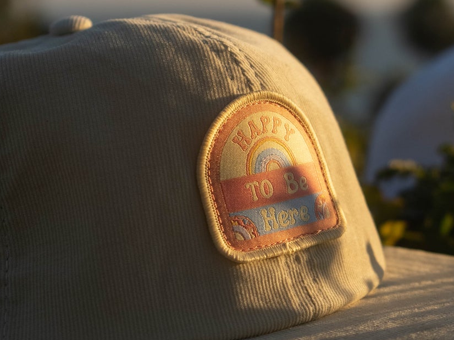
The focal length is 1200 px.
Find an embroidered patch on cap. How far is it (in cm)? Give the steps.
Position in the image: (265, 180)
Endpoints: (245, 96), (283, 252)
Size in pixels = sqrt((283 - 245)^2 + (252 - 96)^2) = 161 px
Physical size ≈ 5.4 cm
Depth = focal length * physical size / size in pixels = 1200 * 5.4 / 161 = 40.2 cm
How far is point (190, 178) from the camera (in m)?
0.392
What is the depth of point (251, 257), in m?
0.393
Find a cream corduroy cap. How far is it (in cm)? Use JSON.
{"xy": [151, 236], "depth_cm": 38.5}
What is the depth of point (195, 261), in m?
0.387
